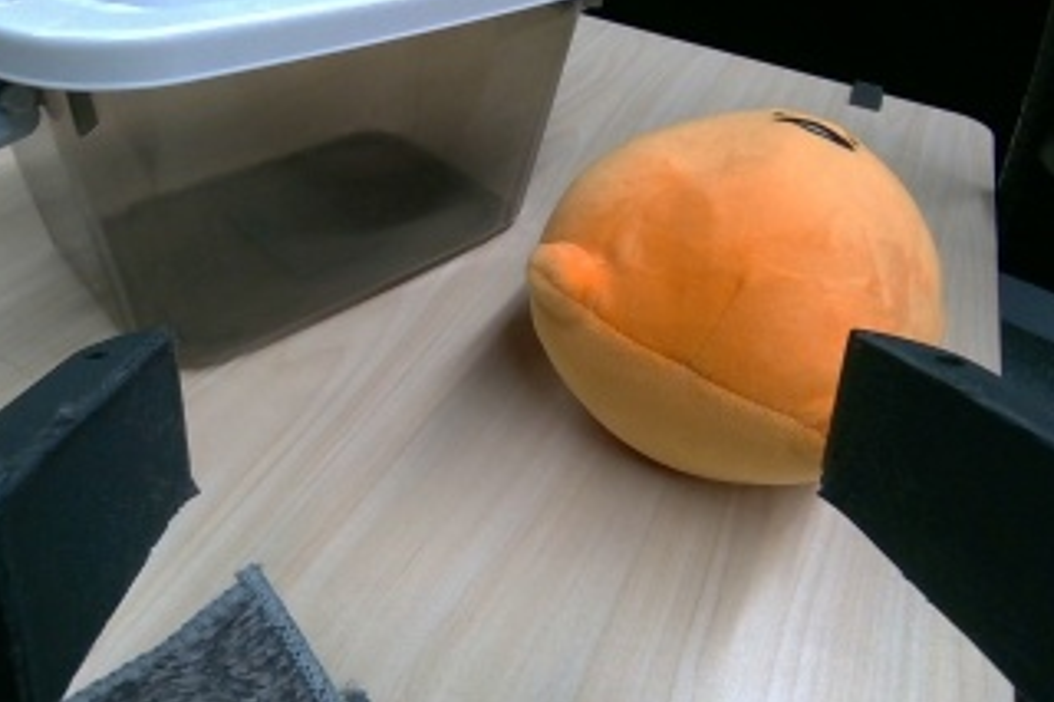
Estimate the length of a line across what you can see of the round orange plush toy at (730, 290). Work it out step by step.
Actual size ≈ 12.1 cm
Edges: (611, 426), (861, 142)
Apparent size = √((861 − 611)² + (426 − 142)²) = 378 px
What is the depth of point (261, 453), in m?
0.24
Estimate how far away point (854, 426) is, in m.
0.09
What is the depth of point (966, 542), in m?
0.07
